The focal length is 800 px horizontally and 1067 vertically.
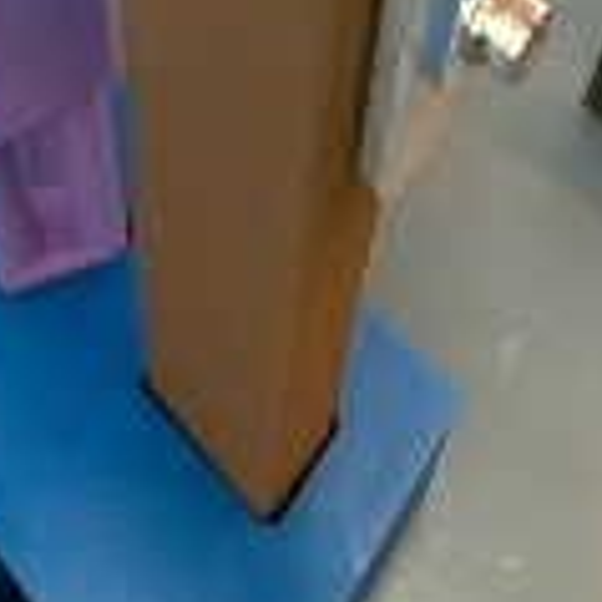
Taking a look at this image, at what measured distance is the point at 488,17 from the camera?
0.110m

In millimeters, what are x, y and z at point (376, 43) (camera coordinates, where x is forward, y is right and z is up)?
(120, 11, 30)

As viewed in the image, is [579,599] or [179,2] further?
[579,599]

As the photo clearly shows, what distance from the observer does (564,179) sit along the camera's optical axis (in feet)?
1.055

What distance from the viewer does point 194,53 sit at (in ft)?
0.436

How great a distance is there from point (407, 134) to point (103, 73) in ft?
0.295

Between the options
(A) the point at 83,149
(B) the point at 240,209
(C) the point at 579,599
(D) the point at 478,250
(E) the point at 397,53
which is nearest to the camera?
(E) the point at 397,53

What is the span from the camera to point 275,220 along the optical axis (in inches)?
5.52

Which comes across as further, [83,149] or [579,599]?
[579,599]

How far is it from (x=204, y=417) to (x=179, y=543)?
0.082ft

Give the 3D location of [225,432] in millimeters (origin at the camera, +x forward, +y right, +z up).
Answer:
(199, -19, -24)

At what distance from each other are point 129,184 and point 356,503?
10.4 cm

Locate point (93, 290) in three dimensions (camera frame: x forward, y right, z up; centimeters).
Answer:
(23.2, -6.2, 0.2)

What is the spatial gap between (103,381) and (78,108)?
0.192 feet

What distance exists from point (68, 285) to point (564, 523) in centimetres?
16.6

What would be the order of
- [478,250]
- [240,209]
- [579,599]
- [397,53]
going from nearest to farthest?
[397,53]
[240,209]
[579,599]
[478,250]

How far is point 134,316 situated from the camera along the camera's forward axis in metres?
0.229

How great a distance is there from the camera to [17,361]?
221mm

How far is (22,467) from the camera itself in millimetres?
209

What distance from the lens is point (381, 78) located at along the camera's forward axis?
122mm

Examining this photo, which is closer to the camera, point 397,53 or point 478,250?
point 397,53

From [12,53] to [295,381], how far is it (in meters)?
0.081

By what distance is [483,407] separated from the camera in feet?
0.919
